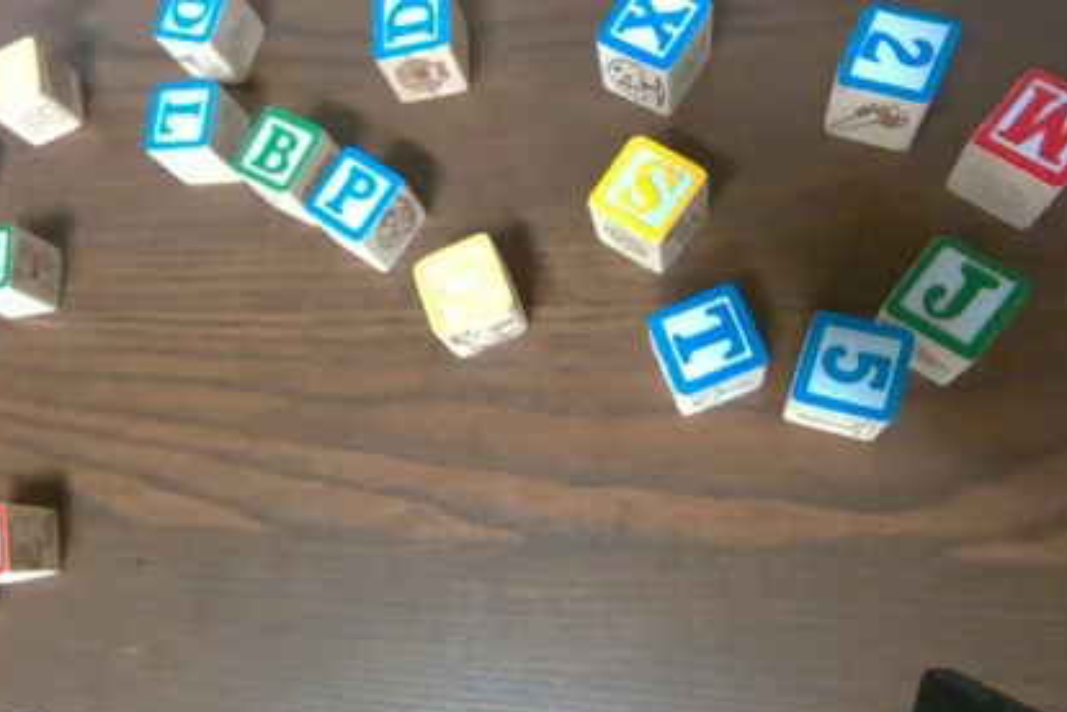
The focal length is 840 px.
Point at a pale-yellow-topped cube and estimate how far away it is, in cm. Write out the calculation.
Position in the image: (472, 292)
Opposite edges: (447, 245), (489, 348)
Size in the image = √((489 - 447)² + (348 - 245)²) = 111 px
Actual size ≈ 4.0 cm
Distance from the camera = focal length × actual size / size in the image = 840 × 4.0 / 111 = 30.3 cm
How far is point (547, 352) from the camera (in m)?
0.313
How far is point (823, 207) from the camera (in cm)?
29.4
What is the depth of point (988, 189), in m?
0.268
